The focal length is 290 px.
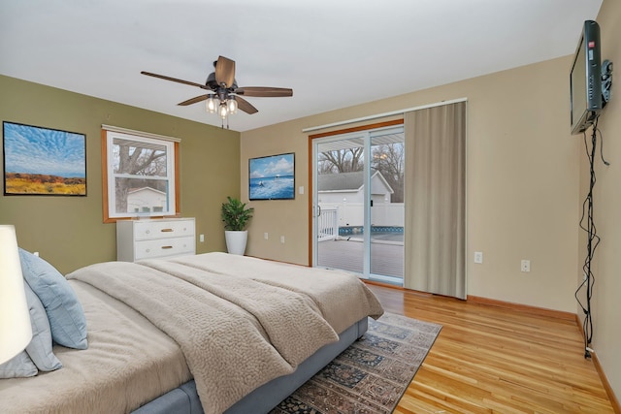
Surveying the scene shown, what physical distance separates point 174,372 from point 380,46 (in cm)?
270

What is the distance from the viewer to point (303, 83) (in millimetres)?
3283

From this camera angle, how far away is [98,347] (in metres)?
1.08

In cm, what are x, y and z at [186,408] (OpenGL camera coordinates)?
(-45, -73, -105)

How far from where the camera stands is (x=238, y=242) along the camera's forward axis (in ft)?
16.7

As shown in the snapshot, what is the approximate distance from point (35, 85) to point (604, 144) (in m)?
5.25

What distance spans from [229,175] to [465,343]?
4440 mm

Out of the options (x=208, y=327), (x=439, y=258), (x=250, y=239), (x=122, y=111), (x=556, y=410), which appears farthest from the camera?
(x=250, y=239)

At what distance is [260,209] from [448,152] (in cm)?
324

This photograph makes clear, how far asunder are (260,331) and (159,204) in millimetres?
3728

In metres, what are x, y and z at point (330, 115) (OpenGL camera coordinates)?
(0.29, 1.35, -4.27)

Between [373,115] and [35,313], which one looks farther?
[373,115]

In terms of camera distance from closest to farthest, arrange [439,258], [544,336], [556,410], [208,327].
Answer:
[208,327], [556,410], [544,336], [439,258]

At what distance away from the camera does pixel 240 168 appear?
5531 mm

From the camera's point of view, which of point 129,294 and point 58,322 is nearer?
point 58,322

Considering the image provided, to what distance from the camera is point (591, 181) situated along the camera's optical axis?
2029mm

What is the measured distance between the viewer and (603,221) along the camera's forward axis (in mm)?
1847

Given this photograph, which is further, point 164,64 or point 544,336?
point 164,64

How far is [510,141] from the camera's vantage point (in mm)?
2881

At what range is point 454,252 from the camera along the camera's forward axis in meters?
3.18

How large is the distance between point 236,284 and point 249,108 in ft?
6.06

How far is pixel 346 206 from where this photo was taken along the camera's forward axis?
432 centimetres

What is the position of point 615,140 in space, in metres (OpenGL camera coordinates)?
(1.75, 0.38, -1.66)
